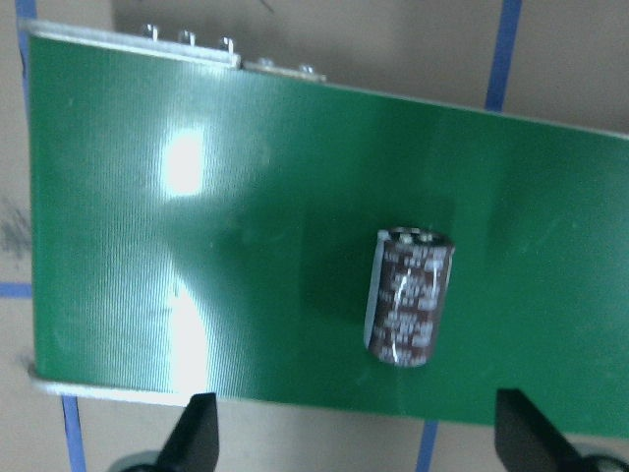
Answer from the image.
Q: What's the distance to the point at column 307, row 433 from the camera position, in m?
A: I'd say 0.307 metres.
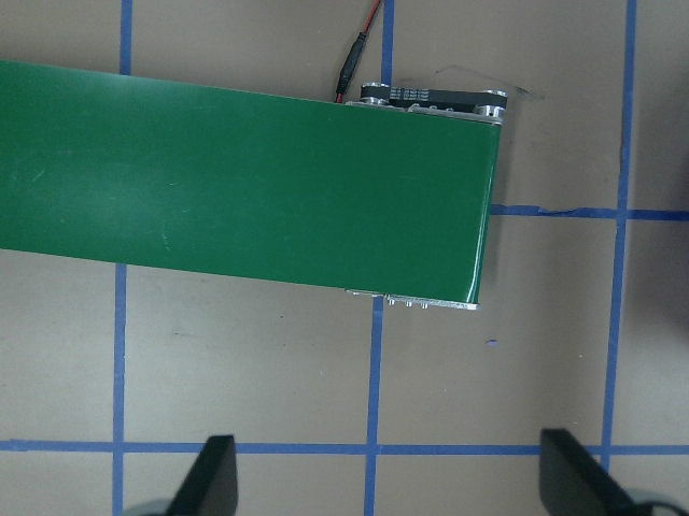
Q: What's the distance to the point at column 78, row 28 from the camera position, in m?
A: I'd say 0.457 metres.
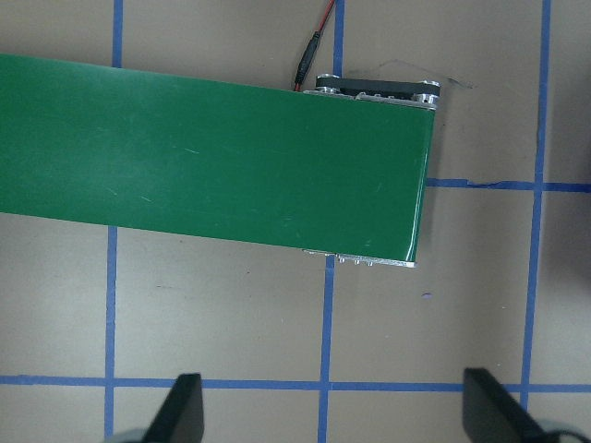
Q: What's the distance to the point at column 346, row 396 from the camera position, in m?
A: I'd say 0.500 metres.
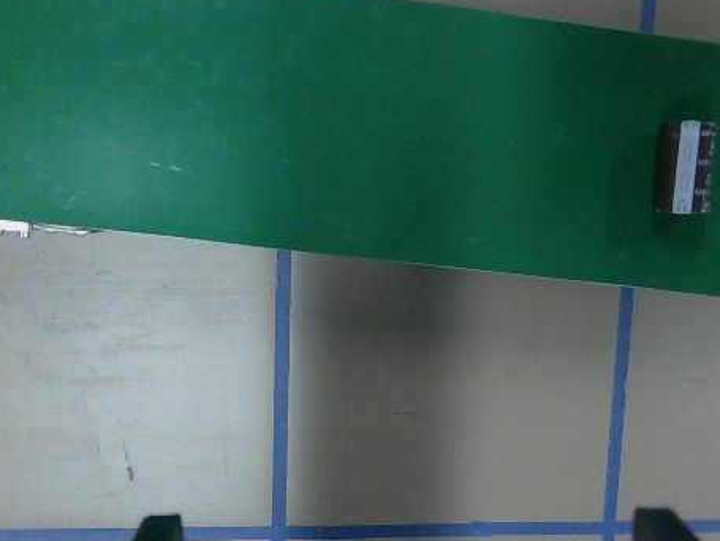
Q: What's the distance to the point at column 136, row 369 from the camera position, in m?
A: I'd say 0.496 metres.
